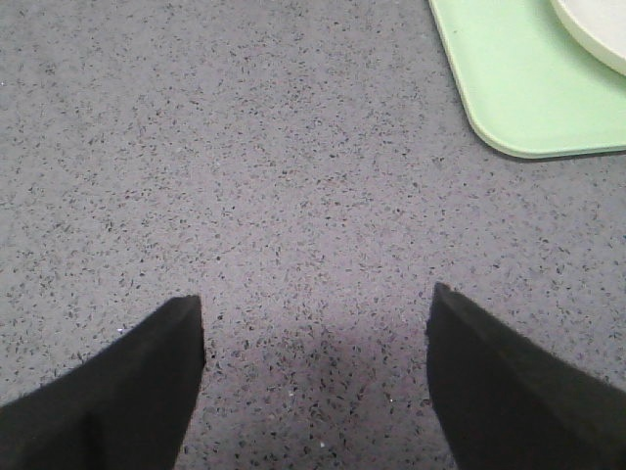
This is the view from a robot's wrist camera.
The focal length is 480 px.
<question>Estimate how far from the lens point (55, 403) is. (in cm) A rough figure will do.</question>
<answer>7</answer>
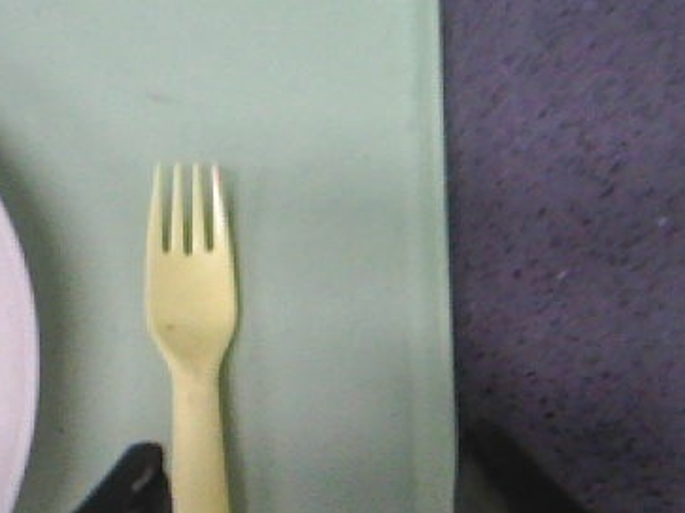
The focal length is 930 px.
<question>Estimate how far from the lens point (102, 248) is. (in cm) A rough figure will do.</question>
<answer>26</answer>
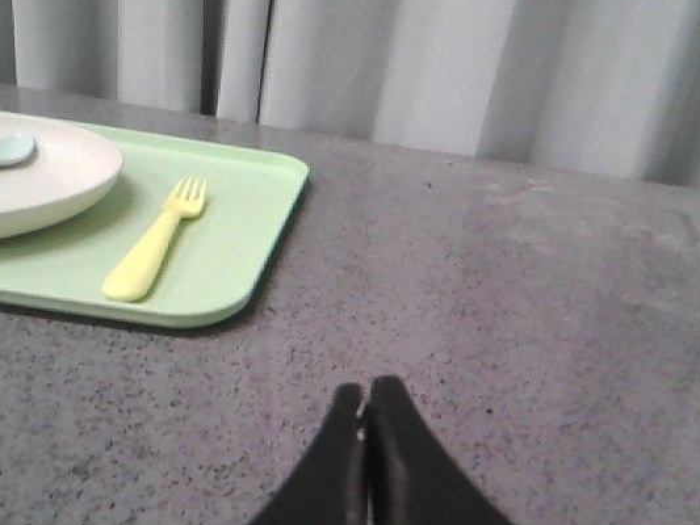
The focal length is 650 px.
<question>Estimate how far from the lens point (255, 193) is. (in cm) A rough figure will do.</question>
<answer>49</answer>
